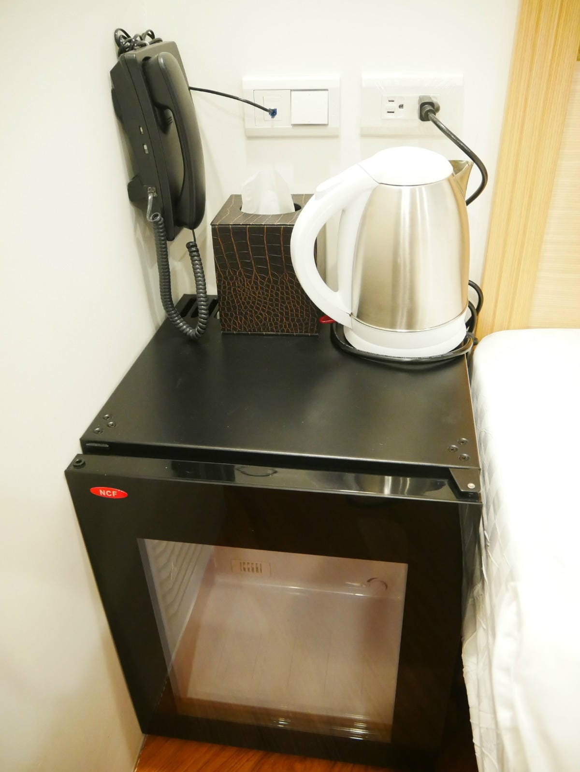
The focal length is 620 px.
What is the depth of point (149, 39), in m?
0.68
